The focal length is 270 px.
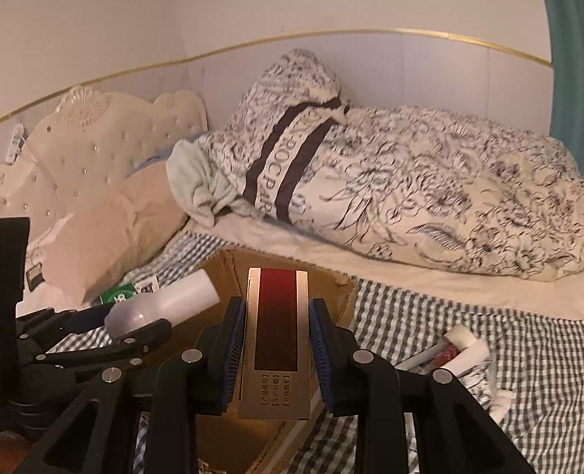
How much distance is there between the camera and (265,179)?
61.1 cm

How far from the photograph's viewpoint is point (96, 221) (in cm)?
59.0

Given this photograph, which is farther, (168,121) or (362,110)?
(168,121)

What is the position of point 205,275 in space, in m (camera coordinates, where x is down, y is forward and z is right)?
(0.031, 0.208, -0.070)

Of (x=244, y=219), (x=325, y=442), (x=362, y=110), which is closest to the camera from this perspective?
(x=325, y=442)

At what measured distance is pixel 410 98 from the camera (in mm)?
993

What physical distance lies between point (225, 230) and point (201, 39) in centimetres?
140.9

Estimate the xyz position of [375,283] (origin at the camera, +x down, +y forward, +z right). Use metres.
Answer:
(0.092, 0.518, 0.168)

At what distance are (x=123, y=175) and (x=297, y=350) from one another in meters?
1.44

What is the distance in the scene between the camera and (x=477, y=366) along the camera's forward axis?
231 millimetres

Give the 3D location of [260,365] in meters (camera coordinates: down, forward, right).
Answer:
(0.054, 0.104, -0.013)

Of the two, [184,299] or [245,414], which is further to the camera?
[184,299]

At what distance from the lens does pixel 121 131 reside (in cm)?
112.5

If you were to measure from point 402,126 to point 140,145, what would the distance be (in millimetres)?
1278

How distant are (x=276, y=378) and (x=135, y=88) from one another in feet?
5.51

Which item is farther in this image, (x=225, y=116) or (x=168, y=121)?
(x=225, y=116)

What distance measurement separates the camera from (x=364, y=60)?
998 mm

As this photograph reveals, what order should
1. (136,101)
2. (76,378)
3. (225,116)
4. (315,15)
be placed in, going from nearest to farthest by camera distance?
(76,378) < (315,15) < (136,101) < (225,116)

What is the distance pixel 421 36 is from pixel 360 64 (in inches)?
12.78

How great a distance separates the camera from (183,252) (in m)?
0.66

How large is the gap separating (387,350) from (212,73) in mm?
1713

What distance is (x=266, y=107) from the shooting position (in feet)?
2.50

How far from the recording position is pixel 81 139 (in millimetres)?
945
